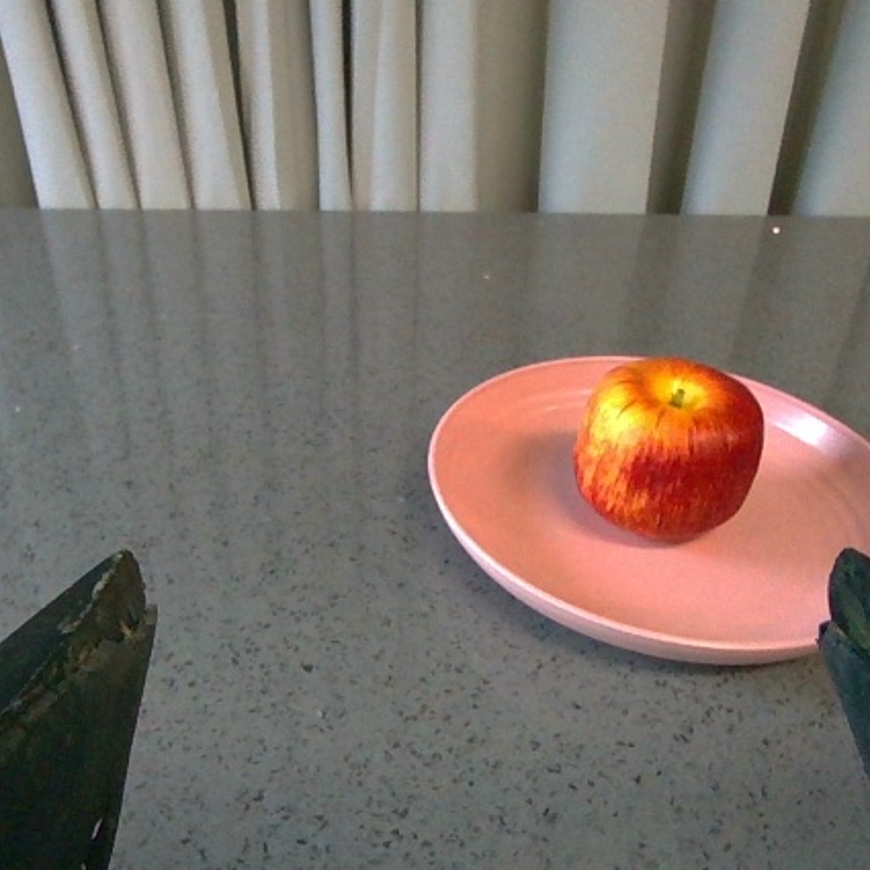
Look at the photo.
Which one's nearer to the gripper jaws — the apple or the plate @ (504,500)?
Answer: The apple
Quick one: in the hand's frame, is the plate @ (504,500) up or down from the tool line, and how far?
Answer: 14.6 cm down
